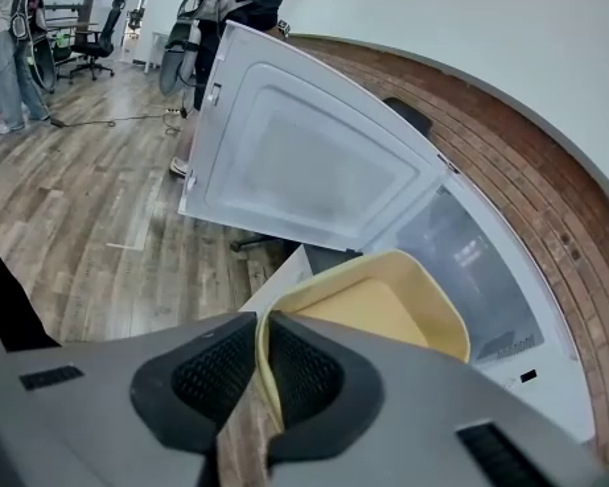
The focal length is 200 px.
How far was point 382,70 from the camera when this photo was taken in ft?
3.58

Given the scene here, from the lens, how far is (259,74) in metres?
0.14

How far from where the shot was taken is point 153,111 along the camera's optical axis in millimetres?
1413

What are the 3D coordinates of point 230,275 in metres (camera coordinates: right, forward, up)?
(-0.400, 1.042, -0.182)

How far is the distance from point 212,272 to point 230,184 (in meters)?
0.89

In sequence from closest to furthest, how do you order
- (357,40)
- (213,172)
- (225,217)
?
(213,172), (225,217), (357,40)

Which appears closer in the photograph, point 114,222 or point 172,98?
point 114,222

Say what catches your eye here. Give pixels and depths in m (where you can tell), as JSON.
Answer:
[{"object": "container", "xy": [386, 306]}, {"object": "door", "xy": [308, 161], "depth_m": 0.231}]

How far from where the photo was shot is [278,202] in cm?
27.2

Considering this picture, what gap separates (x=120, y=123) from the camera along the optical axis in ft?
3.59

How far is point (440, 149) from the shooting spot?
2.863 feet

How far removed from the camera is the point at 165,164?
1.17 metres

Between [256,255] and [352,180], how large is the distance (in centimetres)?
101.3

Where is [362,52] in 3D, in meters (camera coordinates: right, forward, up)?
(0.563, 1.202, 1.544)

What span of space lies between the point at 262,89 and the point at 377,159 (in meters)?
0.17

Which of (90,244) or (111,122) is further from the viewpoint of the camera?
(111,122)

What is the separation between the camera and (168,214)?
994 millimetres

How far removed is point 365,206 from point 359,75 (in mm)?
1606
